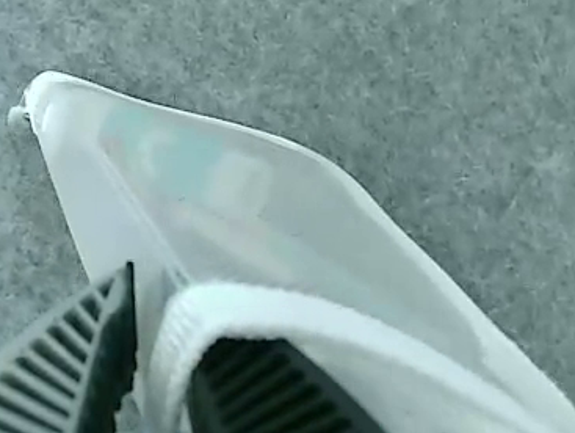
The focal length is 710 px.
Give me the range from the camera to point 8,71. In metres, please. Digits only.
0.272
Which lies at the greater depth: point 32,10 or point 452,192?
point 452,192
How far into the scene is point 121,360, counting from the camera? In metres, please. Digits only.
0.117
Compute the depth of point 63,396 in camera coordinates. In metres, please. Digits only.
0.096
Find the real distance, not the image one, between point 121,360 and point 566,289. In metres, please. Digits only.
0.283
